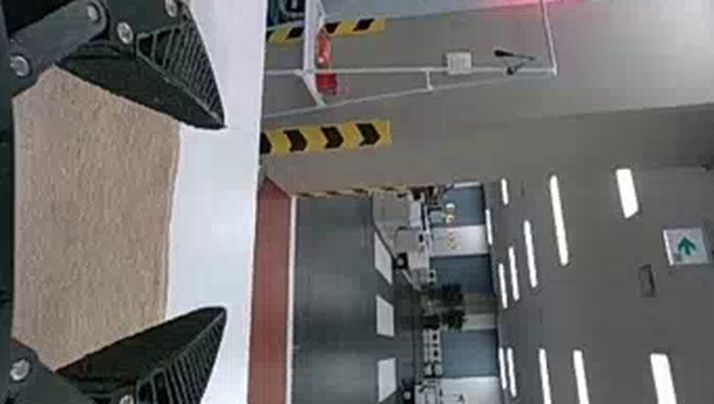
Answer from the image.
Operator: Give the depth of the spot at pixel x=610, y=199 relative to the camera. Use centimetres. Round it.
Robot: 429 centimetres
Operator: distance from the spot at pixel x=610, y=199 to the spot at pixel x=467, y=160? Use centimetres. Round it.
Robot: 257 centimetres
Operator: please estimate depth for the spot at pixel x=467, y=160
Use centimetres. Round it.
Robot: 255 centimetres
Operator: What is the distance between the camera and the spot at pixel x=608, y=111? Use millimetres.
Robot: 2050 millimetres
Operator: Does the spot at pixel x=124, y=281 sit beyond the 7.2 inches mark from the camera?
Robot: yes
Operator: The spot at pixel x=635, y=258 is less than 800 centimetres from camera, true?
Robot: yes
